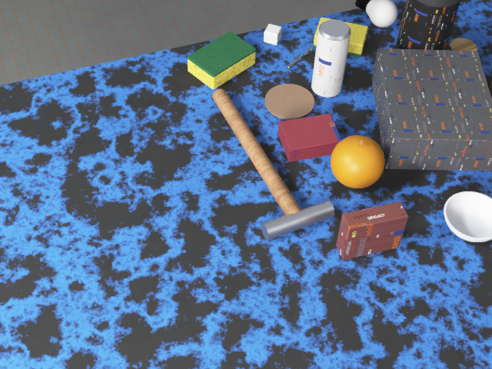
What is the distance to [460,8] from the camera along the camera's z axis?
5.059ft

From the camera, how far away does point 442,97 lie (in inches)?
50.06

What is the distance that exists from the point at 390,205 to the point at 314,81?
1.077 feet

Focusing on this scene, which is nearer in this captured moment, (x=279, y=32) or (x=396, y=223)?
(x=396, y=223)

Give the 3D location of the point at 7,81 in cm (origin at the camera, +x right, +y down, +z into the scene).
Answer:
(-82.5, -35.5, 271.5)

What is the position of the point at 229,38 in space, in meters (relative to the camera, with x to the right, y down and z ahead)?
(-0.030, -0.262, 1.408)

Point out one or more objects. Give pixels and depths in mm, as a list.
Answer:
- box [308, 137]: 1263 mm
- cube [272, 34]: 1435 mm

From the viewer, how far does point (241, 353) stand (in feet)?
3.422

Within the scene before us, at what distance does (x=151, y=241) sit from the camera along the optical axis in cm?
115.6

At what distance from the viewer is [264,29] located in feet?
4.860

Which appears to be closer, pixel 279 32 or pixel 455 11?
pixel 455 11

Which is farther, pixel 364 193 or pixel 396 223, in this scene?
pixel 364 193

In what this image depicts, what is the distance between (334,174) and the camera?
1.216 m

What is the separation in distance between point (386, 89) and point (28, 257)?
2.029 ft

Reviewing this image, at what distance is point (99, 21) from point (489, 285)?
2.162 metres

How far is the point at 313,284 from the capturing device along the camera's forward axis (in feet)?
3.665

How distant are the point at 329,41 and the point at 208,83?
22.9 centimetres

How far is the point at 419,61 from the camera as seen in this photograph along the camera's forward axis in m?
1.327
